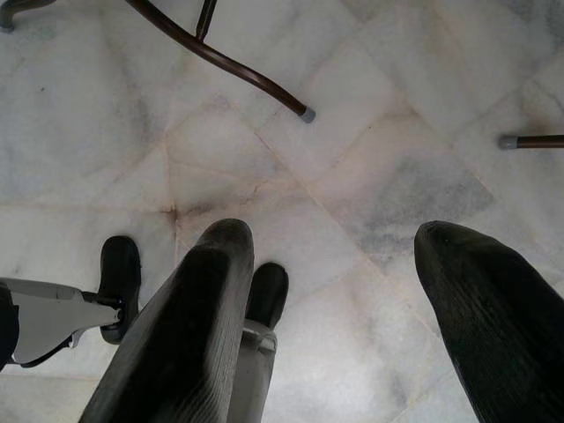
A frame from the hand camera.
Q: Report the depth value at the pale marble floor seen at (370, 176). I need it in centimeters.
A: It's 66.8 centimetres away.
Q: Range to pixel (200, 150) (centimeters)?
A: 68.5 centimetres or so.
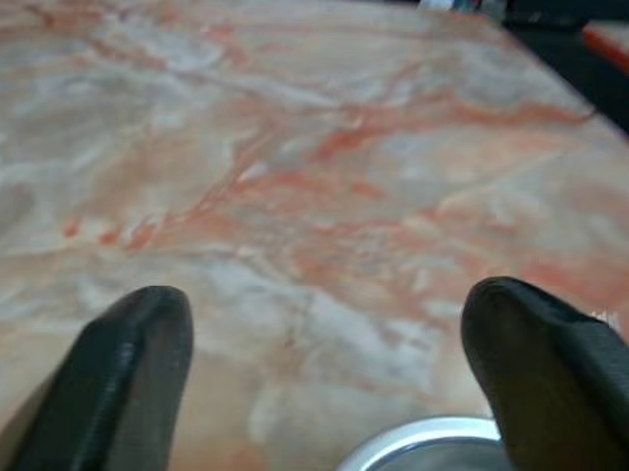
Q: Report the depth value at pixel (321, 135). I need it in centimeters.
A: It's 44.5 centimetres away.
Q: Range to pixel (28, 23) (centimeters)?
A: 58.6 centimetres or so.
